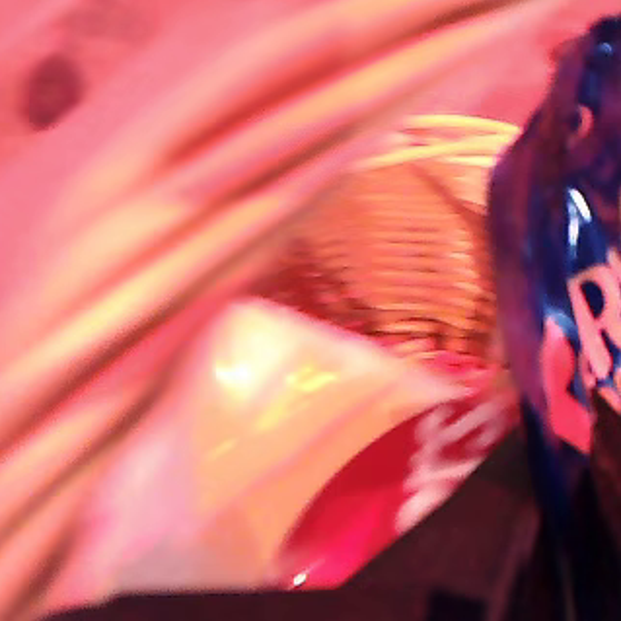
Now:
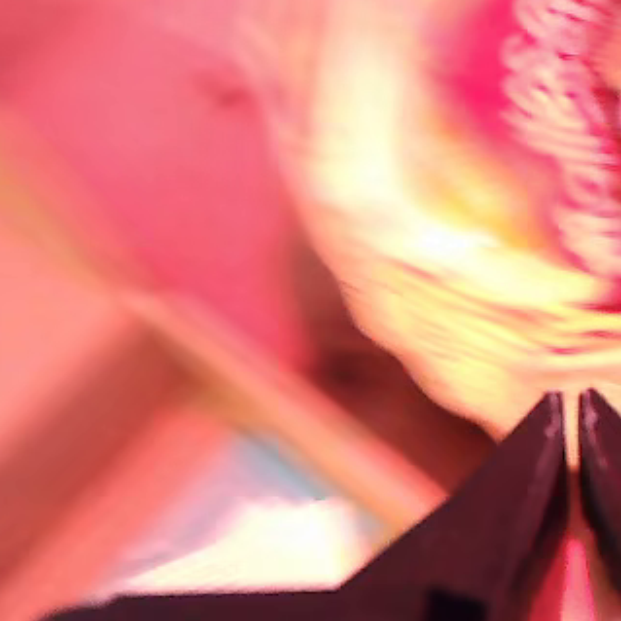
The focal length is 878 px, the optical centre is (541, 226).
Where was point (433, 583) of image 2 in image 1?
on the gripper
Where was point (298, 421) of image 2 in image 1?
out of view
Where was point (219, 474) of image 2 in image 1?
out of view
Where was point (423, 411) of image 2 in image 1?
out of view
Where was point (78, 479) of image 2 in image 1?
out of view
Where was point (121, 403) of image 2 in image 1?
out of view
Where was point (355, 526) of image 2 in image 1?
out of view
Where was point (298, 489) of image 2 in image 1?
out of view
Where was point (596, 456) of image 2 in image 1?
on the gripper
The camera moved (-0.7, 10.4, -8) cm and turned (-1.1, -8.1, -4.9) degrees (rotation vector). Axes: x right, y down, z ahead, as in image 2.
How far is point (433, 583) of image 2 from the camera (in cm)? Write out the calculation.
In image 1: it moves with the camera, so can't triangulate
Estimated depth ≈ 7.9 cm
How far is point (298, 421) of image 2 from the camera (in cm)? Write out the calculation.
In image 1: out of view, so can't triangulate
Estimated depth ≈ 26.4 cm
